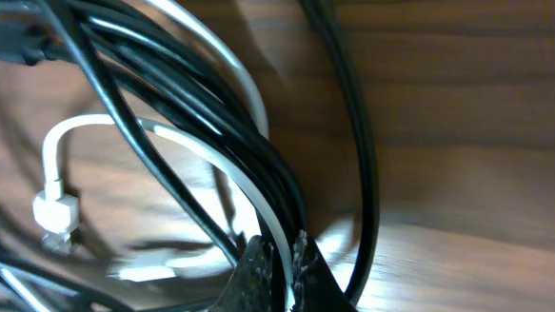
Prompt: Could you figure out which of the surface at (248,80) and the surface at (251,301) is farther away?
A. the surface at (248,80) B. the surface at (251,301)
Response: A

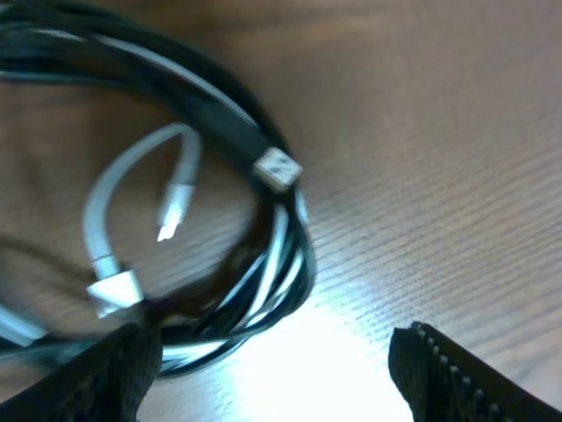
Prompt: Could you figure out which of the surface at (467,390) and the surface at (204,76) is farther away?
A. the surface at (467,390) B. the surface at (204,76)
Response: B

